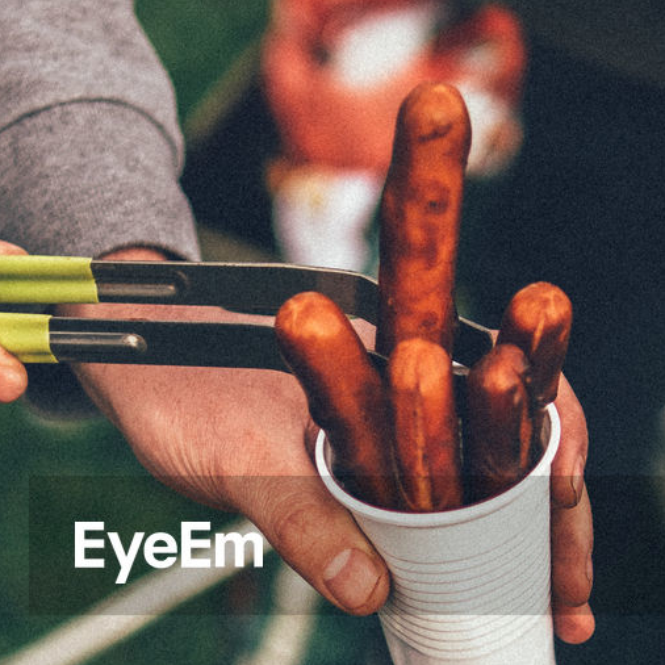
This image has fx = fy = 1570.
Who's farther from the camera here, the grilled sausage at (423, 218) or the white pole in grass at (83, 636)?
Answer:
white pole in grass
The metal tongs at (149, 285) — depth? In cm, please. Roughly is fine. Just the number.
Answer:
54
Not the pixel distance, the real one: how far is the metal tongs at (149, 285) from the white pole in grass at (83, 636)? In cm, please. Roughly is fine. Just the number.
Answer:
64
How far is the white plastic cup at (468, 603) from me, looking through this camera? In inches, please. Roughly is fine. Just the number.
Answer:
21
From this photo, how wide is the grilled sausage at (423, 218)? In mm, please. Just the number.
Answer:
24
